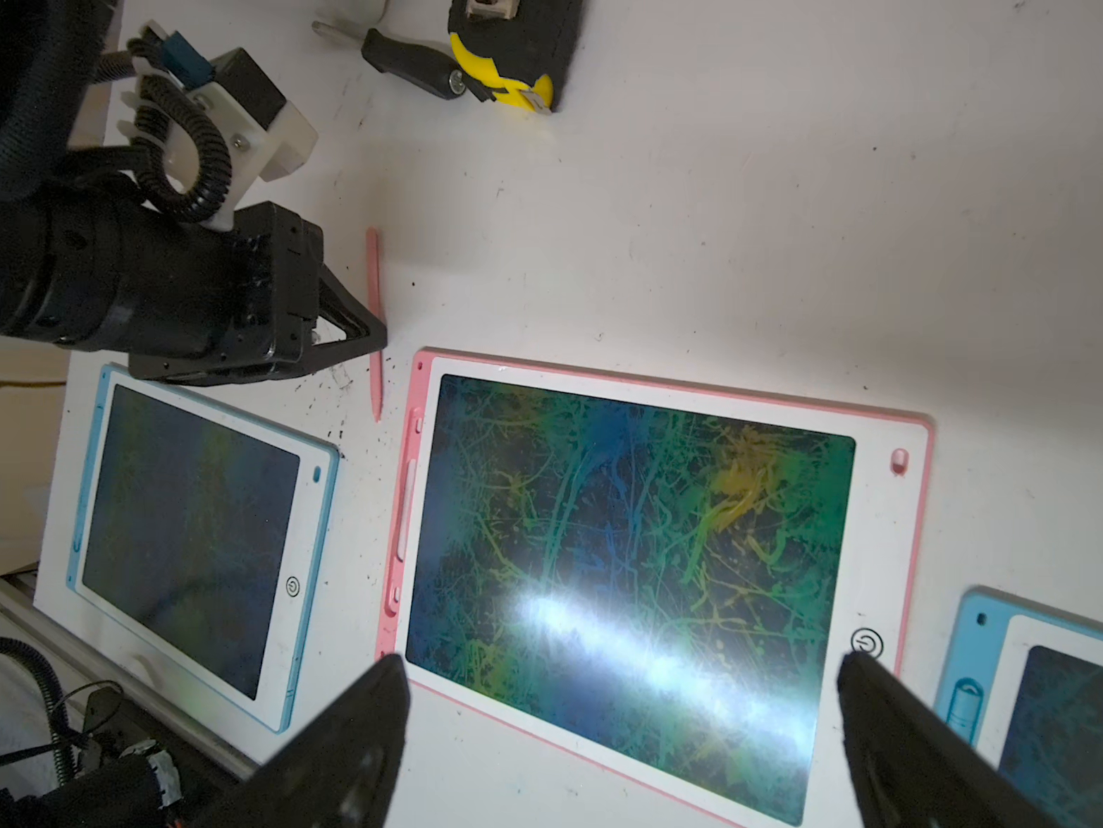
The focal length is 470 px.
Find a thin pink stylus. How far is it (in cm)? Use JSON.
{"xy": [374, 238], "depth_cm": 31.1}
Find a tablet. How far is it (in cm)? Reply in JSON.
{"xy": [656, 544], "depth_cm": 24.1}
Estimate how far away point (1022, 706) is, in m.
0.19
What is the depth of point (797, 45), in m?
0.23
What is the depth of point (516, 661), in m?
0.26
